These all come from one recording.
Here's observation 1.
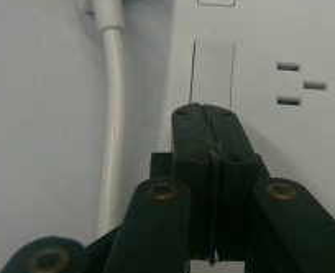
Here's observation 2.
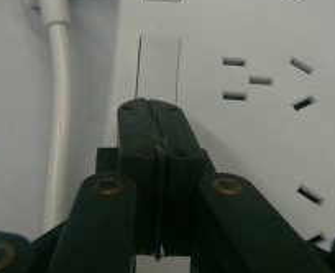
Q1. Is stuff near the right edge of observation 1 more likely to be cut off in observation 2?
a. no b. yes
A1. a.

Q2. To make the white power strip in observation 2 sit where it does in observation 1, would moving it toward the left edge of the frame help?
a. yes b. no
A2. b.

